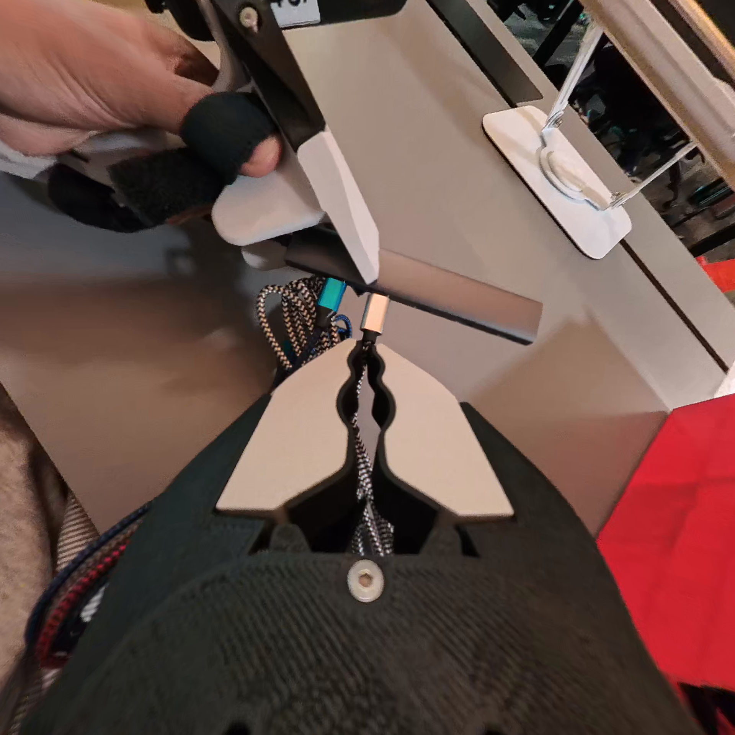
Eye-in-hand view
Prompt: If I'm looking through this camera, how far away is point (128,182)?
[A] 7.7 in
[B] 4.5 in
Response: [B] 4.5 in

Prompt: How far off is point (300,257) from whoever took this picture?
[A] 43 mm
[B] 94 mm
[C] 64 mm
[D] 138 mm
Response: [D] 138 mm

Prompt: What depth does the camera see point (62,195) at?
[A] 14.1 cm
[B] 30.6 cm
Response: [A] 14.1 cm

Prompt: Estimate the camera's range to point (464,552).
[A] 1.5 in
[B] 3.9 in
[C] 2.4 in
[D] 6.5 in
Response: [C] 2.4 in

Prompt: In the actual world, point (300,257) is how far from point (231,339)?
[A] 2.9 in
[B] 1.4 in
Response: [A] 2.9 in

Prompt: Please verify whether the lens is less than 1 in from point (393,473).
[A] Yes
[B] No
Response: [B] No

